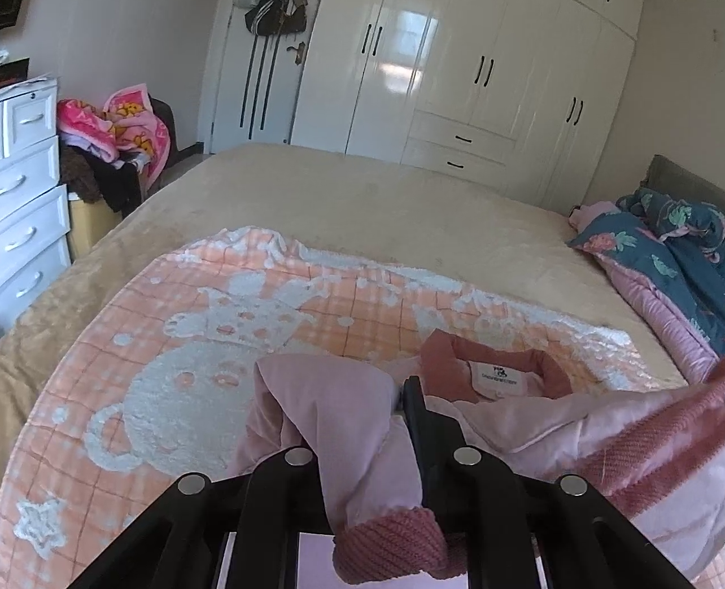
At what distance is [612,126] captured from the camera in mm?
2028

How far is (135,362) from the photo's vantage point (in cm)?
33.8

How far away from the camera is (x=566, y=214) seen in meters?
2.503

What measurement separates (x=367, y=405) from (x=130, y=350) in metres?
0.378

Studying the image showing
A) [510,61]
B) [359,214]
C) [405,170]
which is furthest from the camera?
[510,61]

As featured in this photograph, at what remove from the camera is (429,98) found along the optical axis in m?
2.087

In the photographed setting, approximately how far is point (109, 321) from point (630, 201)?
181.6 centimetres

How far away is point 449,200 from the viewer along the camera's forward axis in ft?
3.902

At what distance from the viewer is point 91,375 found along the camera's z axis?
0.298 metres

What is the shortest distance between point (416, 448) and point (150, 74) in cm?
257.3

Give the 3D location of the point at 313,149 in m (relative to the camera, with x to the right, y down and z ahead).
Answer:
(-0.214, -0.620, 1.396)

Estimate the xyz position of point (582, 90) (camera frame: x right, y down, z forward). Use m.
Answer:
(1.641, -1.578, 1.910)

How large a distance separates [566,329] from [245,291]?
0.601 metres

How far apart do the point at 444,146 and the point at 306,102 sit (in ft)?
3.347

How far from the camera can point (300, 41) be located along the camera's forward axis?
2.193 m

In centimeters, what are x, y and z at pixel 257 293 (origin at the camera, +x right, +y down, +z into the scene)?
(-15.5, -0.2, 50.1)

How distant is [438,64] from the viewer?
1938mm

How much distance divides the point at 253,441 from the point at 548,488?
10.7 cm

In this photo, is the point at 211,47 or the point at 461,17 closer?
the point at 461,17

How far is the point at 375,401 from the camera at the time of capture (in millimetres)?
100

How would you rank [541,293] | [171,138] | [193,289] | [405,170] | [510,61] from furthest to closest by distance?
[510,61] → [171,138] → [405,170] → [541,293] → [193,289]

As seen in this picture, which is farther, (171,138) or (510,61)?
(510,61)

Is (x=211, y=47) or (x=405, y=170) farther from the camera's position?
(x=211, y=47)
